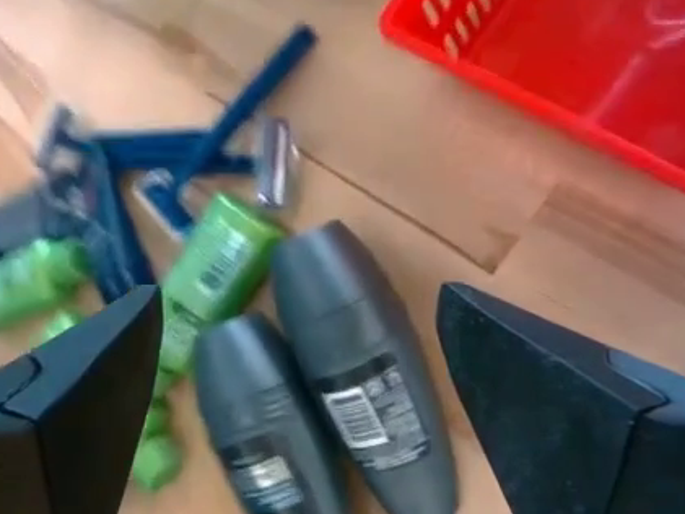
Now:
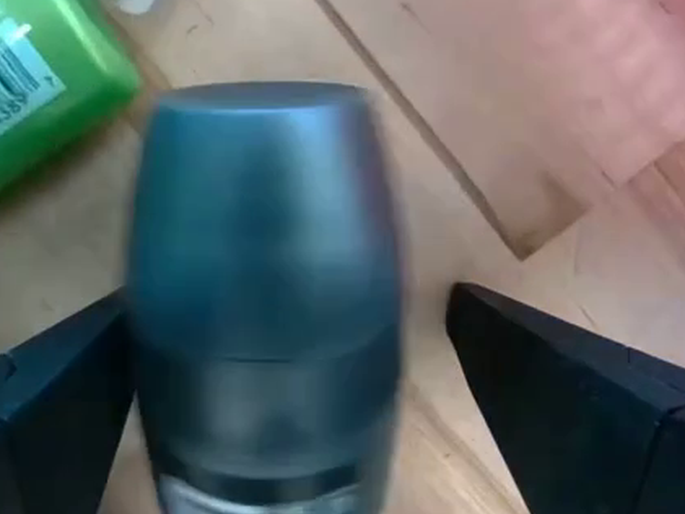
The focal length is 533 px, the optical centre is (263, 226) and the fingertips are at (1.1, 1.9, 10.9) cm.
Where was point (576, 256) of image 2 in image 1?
[521, 263]
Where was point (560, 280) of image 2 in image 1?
[517, 279]
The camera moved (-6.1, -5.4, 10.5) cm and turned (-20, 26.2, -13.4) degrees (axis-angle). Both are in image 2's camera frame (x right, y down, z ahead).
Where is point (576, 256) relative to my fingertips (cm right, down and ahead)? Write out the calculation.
Match in image 1: (521, 263)
Lens distortion: small
Without the rotation = (521, 263) rotated by (20, -26.2, 13.4) degrees = (269, 105)
Shift in x = 269 − 576 = -307 px
Pixels from centre = 269 − 263 = 6 px
Depth = (focal length × move right − pixels from centre × move ahead) / shift = (533 × (-6.1) − 6 × 10.5) / (-307) = (-3251.3 − 63) / (-307) = -3314.3 / (-307) = 10.8 cm
Right of the camera = (x − centre x) × depth / focal length = (576 − 263) × 10.8 / 533 = 6.3 cm
Down from the camera = (y − centre y) × depth / focal length = (256 − 226) × 10.8 / 533 = 0.6 cm
Offset = (right, down, depth) − fingertips = (6.3, 0.6, 10.8) − (1.1, 1.9, 10.9) = (5.2, -1.3, -0.1) cm
Is that point where the fingertips would close? no
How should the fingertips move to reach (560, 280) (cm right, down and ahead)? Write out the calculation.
Match in image 1: (517, 279)
Lens distortion: small
Without the rotation = (517, 279) rotated by (20, -26.2, 13.4) degrees = (262, 118)
Shift in x = 262 − 560 = -298 px
Pixels from centre = 262 − 263 = -1 px
Depth = (focal length × move right − pixels from centre × move ahead) / shift = (533 × (-6.1) − (-1) × 10.5) / (-298) = (-3251.3 − (-10.5)) / (-298) = -3240.8 / (-298) = 10.9 cm
Right of the camera = (x − centre x) × depth / focal length = (560 − 263) × 10.9 / 533 = 6.1 cm
Down from the camera = (y − centre y) × depth / focal length = (280 − 226) × 10.9 / 533 = 1.1 cm
Offset = (right, down, depth) − fingertips = (6.1, 1.1, 10.9) − (1.1, 1.9, 10.9) = (5.0, -0.8, 0.0) cm
Is that point where the fingertips would close? no
